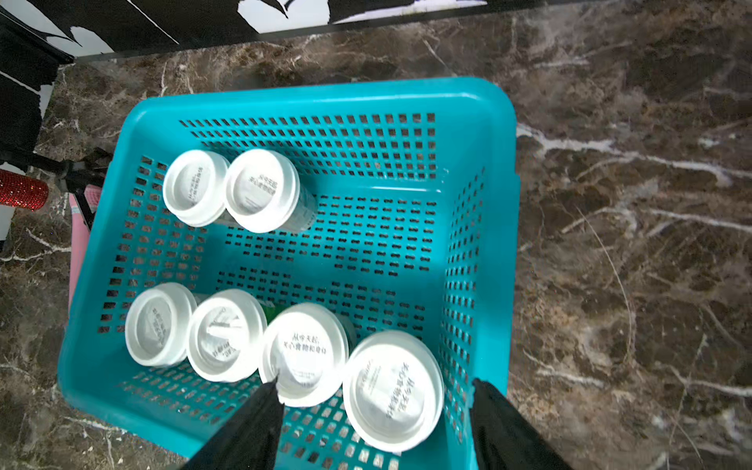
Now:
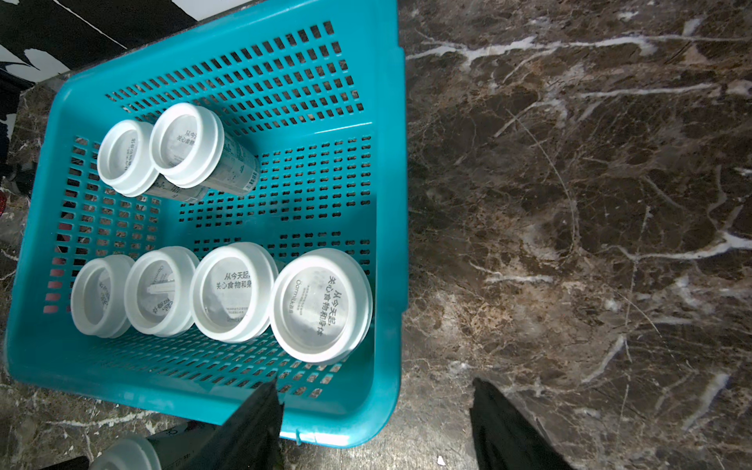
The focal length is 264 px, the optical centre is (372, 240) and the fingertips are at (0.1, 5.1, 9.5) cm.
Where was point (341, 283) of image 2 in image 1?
[417, 374]
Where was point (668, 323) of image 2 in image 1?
[710, 451]
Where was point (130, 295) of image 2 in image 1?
[192, 335]
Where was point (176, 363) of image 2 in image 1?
[225, 410]
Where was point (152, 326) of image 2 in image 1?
[212, 371]
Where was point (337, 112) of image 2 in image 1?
[408, 176]
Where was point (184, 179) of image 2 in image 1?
[257, 228]
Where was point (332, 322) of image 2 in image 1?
[403, 409]
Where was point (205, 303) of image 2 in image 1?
[272, 360]
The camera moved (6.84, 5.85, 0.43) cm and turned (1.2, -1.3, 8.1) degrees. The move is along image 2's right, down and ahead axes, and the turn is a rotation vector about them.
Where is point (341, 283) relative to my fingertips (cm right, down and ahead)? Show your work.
Same point in image 1: (417, 374)
Lens distortion: small
Without the rotation = (417, 374) rotated by (-1.2, 1.3, -8.1) degrees = (443, 373)
Parallax in x = 443 - 341 = 102 px
Pixels from centre = 443 - 372 = 71 px
Depth = (focal length · move right - pixels from centre · move ahead) / parallax = (264 · 6.84 - 71 · 0.43) / 102 = (1805.76 - 30.53) / 102 = 1775.23 / 102 = 17.4 cm
Right of the camera ≈ -2.0 cm
Down from the camera ≈ 2.6 cm
From the fingertips = (right, down, depth) - fingertips = (-2.0, 2.6, 17.4) - (0.1, 5.1, 9.5) = (-2.1, -2.5, 7.9) cm
Between the fingers? no
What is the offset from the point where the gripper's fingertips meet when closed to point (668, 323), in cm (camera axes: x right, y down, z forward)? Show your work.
Same point in image 1: (710, 451)
Lens distortion: small
Without the rotation = (710, 451) rotated by (-1.2, 1.3, -8.1) degrees = (760, 414)
Parallax in x = 760 - 668 = 92 px
Pixels from centre = 760 - 372 = 388 px
Depth = (focal length · move right - pixels from centre · move ahead) / parallax = (264 · 6.84 - 388 · 0.43) / 92 = (1805.76 - 166.84) / 92 = 1638.92 / 92 = 17.8 cm
Right of the camera ≈ 20.1 cm
Down from the camera ≈ 5.2 cm
From the fingertips = (right, down, depth) - fingertips = (20.1, 5.2, 17.8) - (0.1, 5.1, 9.5) = (20.0, 0.1, 8.3) cm
Between the fingers? no
